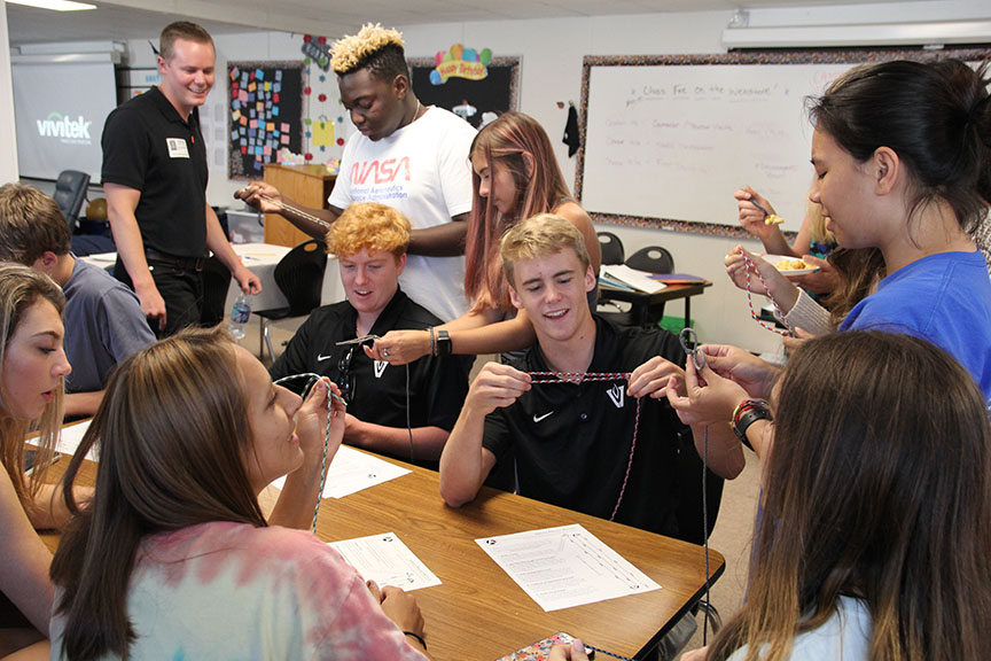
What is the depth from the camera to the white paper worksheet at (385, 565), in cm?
150.0
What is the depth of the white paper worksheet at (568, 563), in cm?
148.2
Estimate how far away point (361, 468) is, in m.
1.933
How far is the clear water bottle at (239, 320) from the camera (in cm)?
378.1
